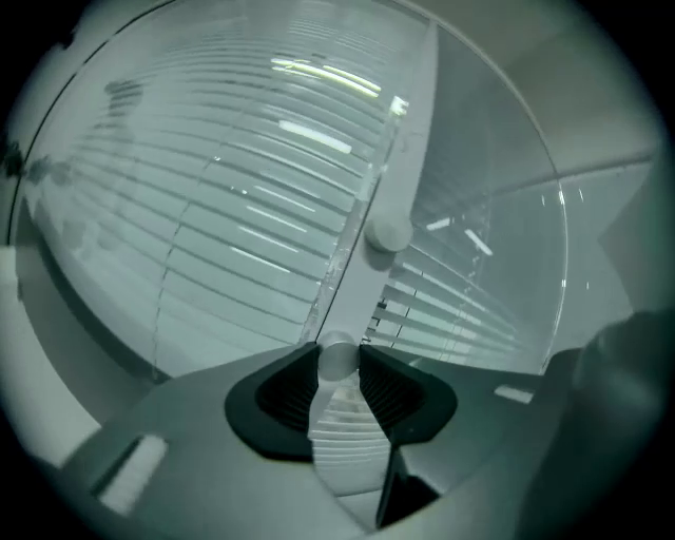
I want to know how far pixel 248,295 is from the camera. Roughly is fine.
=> 12 centimetres.
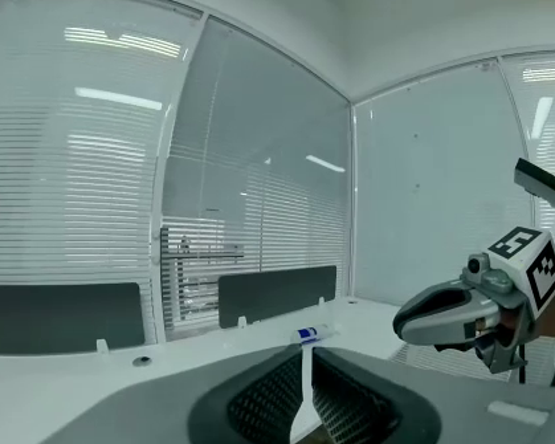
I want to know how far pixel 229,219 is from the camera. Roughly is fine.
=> 91 centimetres.
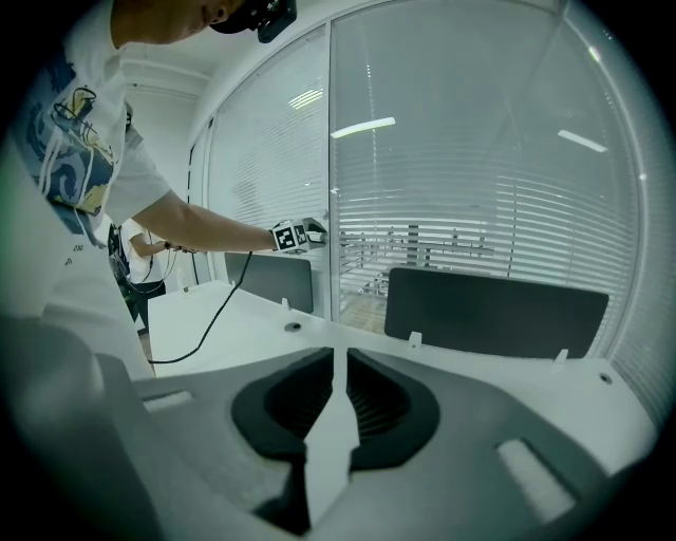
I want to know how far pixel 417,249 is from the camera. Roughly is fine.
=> 45 centimetres.
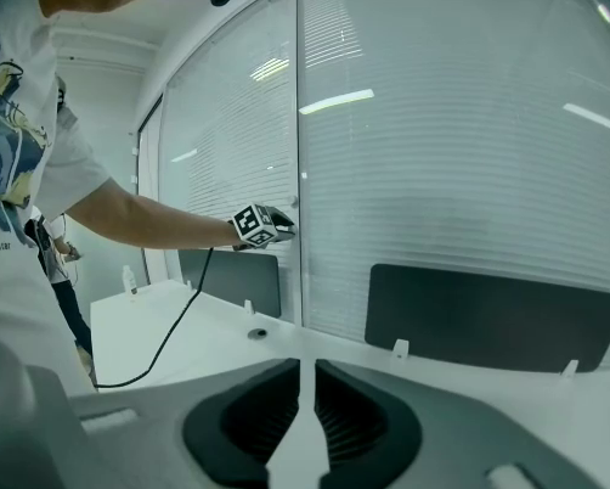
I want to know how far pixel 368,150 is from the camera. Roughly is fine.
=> 46 centimetres.
